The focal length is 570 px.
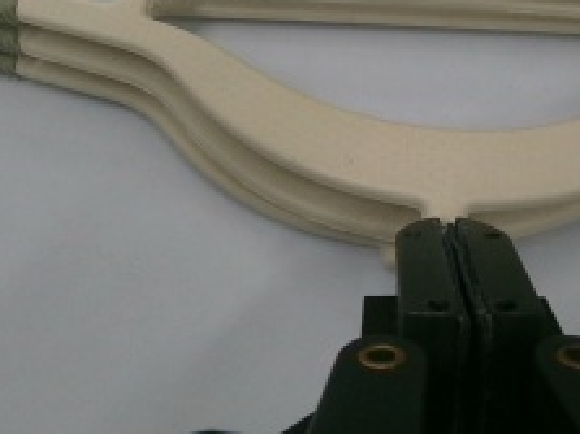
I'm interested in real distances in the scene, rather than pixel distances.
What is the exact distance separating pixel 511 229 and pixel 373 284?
3.1 centimetres

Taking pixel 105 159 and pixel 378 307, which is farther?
pixel 105 159

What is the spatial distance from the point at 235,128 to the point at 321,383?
55 millimetres

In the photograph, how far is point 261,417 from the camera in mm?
118

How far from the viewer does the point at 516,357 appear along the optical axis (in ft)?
0.231

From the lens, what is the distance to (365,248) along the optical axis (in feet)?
0.397

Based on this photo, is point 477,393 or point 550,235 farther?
point 550,235

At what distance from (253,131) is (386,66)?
58 mm

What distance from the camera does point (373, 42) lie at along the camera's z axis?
0.153 m

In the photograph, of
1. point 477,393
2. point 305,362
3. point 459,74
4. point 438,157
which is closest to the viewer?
point 477,393

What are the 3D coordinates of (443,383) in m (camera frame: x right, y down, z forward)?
(0.021, 0.023, 0.074)

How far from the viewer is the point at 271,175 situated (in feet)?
0.395

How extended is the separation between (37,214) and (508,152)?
0.359 feet

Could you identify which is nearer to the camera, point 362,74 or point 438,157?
point 438,157

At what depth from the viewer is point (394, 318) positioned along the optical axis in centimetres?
8.3

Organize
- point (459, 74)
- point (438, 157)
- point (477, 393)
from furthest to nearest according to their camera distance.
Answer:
point (459, 74) → point (438, 157) → point (477, 393)

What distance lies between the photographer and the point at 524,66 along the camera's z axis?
14.4 centimetres

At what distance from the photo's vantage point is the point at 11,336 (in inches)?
5.28

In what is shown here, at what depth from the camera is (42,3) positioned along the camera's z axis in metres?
0.148

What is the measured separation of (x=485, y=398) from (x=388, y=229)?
4.3cm

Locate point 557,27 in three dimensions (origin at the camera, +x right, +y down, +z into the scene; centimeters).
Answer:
(7.3, -5.2, 14.5)

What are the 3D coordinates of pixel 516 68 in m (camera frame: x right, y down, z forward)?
(0.060, -0.040, 0.143)

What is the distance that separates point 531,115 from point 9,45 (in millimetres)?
132
